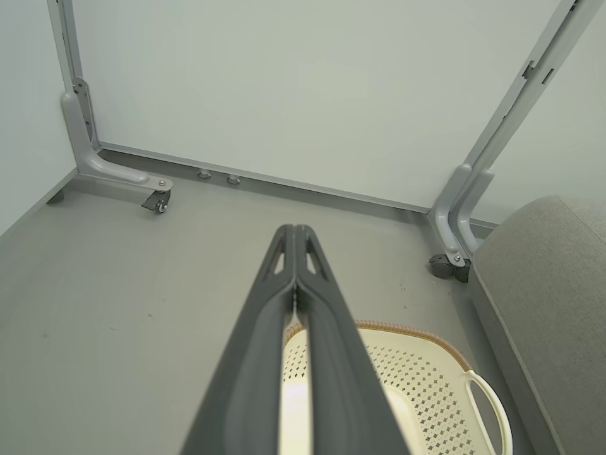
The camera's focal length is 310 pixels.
Looking at this photo, what's the depth of pixel x=268, y=79, in mm?

677

Pixel x=97, y=100 — depth, in mm?

697

Estimate the distance from the camera to pixel x=143, y=259. Measure in mm.

646

How far is pixel x=384, y=343 from where the picture was taken, in mm?

500

I'd like the distance from the camera to pixel x=197, y=129. Measure in mm.

749

What distance is pixel x=584, y=219 from the camera at, in mm?

531

Say whether pixel x=59, y=200 is located less than 460 mm from the camera that shot this. True or false?

False.

